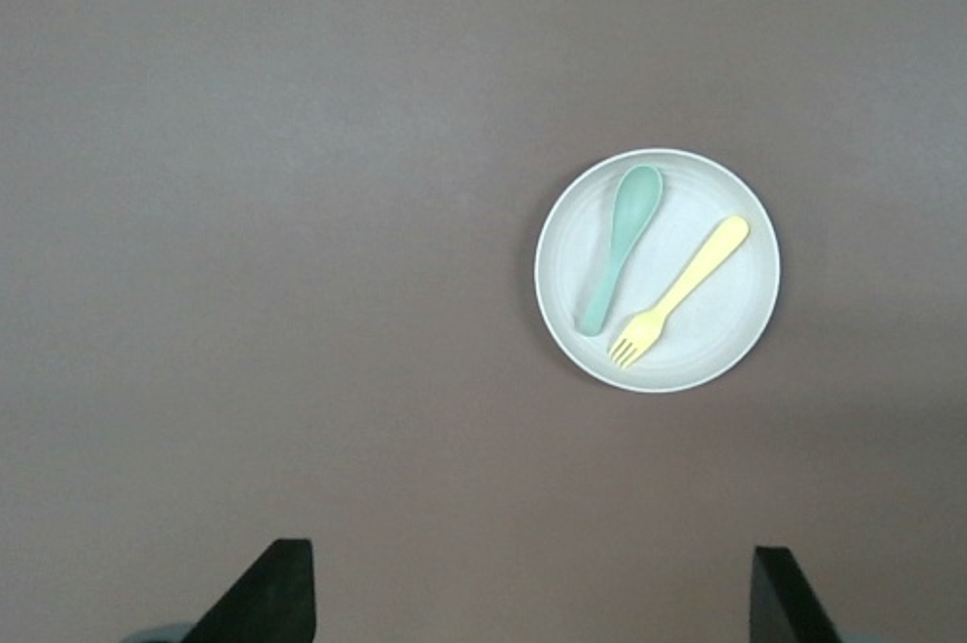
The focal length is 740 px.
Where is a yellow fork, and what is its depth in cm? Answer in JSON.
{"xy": [640, 333], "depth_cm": 62.2}
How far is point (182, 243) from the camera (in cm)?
62.6
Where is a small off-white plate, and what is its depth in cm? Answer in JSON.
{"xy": [713, 330], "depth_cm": 62.8}
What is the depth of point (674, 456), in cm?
65.0
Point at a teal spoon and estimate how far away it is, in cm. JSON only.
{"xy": [640, 190], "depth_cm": 60.2}
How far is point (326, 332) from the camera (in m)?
0.636
